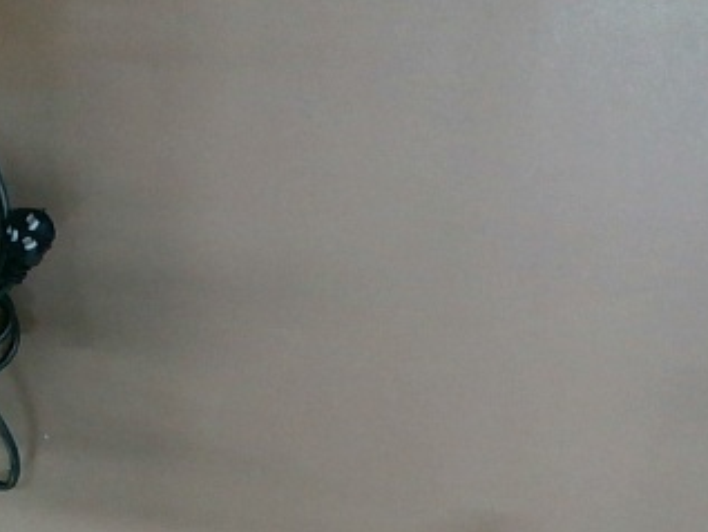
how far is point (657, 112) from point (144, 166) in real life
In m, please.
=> Roughly 0.349 m
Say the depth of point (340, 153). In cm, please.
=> Roughly 58.9 cm
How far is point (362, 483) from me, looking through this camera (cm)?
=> Roughly 64.8 cm
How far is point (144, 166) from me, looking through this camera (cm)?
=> Roughly 59.8 cm
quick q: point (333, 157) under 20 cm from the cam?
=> No
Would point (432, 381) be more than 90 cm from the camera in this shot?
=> No
